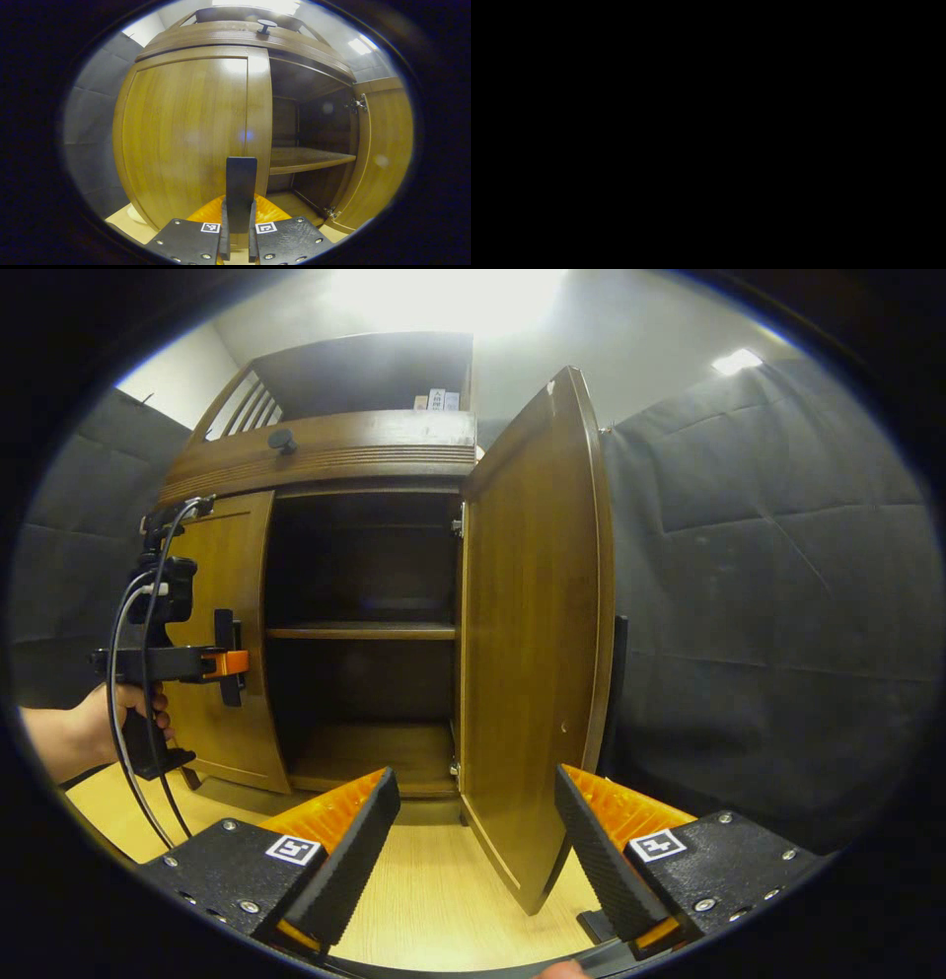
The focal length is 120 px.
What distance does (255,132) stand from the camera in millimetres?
117

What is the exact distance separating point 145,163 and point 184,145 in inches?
2.66

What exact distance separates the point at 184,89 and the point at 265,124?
0.328ft

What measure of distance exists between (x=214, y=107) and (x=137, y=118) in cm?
10.5

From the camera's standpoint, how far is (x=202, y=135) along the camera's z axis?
0.384 feet

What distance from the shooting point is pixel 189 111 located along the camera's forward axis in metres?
0.12

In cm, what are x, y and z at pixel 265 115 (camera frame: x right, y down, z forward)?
(3.2, -2.3, 11.8)

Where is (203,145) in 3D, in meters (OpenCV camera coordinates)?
(-0.033, 0.012, 0.117)

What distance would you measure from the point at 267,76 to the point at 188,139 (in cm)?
12.0

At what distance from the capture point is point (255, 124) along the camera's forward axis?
0.12m

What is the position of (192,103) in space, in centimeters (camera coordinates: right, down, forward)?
(-4.5, -3.7, 11.6)

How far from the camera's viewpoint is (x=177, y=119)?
0.12m

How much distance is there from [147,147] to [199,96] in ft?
0.31

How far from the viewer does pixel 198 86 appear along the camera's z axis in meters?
0.12

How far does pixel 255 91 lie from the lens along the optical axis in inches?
4.63

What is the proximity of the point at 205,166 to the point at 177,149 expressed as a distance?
0.119 feet

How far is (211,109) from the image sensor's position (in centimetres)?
11.7

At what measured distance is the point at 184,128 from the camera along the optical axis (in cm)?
11.6
